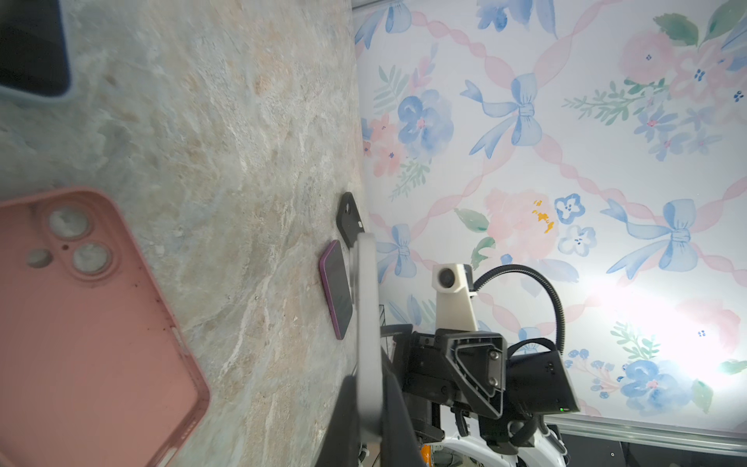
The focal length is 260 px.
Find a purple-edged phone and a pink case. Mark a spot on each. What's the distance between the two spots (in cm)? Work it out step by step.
Purple-edged phone: at (333, 271), depth ≈ 39.7 cm
Pink case: at (105, 393), depth ≈ 13.4 cm
Gap across the image ≈ 8.8 cm
Depth gap = 39.7 - 13.4 = 26.3 cm
Distance = √(gap across the image² + depth gap²) = √(8.8² + 26.3²) = 27.7 cm
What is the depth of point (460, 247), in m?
0.671
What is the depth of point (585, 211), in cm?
57.9
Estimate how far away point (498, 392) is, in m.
0.226
